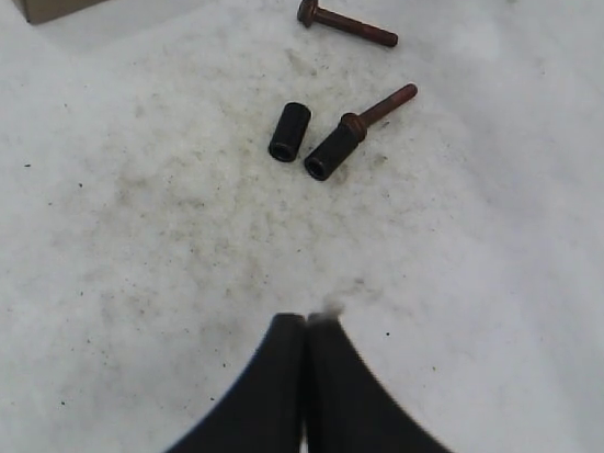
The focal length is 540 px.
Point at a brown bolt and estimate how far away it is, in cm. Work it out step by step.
Location: (311, 13)
Opposite edges: (299, 9), (394, 32)
Apparent span = √((394 - 299)² + (32 - 9)²) = 98 px
True span ≈ 7.1 cm
Depth = focal length × true span / apparent span = 540 × 7.1 / 98 = 39.1 cm
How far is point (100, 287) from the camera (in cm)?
26.9
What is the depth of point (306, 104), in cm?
35.1
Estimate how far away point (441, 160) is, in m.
0.363
